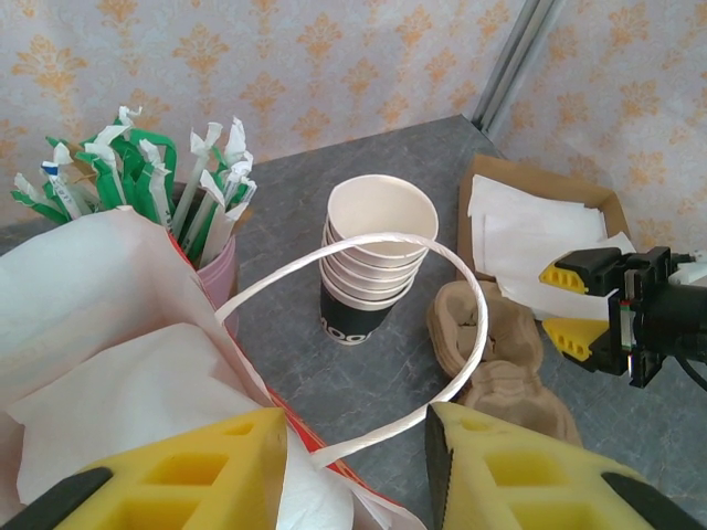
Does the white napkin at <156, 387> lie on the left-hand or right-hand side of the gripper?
Left.
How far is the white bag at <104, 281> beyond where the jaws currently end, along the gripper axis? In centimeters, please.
11.2 centimeters.
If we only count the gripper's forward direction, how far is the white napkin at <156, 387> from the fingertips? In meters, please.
0.100 meters.
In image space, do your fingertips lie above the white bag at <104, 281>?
No.
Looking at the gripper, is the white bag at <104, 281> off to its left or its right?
Left.
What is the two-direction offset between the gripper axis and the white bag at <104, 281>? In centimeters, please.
12.0 centimeters left / 2.5 centimeters down.
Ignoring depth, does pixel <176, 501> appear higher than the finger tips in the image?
No.
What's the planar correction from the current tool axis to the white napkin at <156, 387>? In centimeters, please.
10.0 centimeters left / 7.9 centimeters down.
